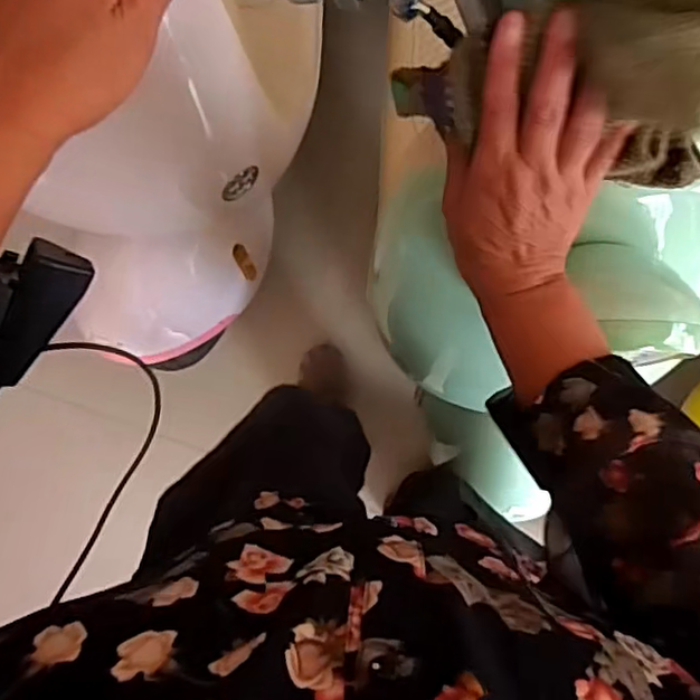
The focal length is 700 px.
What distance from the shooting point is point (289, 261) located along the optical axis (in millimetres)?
1307

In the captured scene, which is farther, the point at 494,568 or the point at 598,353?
the point at 598,353

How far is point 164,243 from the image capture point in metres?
1.043

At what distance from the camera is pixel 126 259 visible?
3.382 ft

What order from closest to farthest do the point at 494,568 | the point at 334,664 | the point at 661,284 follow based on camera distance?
the point at 334,664
the point at 494,568
the point at 661,284

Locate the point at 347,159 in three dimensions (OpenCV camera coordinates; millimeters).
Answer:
(-1, -340, 1218)

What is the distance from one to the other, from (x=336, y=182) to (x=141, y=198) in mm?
369

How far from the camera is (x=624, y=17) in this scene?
29.0 centimetres

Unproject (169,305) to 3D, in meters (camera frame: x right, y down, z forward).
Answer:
(-0.264, -0.072, 1.080)

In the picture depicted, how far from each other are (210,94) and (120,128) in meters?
0.271

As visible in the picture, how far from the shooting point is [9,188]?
1.078ft

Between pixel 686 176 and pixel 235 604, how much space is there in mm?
313

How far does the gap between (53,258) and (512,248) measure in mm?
243

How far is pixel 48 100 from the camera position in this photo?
1.046 feet

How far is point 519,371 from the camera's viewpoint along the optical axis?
418mm

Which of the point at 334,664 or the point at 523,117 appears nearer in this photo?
the point at 334,664

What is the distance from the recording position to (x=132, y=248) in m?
1.028

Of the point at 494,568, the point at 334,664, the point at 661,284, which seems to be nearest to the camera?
the point at 334,664

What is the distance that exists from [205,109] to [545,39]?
0.505 meters

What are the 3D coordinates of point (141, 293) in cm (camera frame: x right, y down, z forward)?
(-29.9, -8.8, 105.8)

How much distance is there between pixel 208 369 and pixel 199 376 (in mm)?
19

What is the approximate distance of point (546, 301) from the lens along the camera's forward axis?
1.342 feet

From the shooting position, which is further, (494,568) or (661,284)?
(661,284)
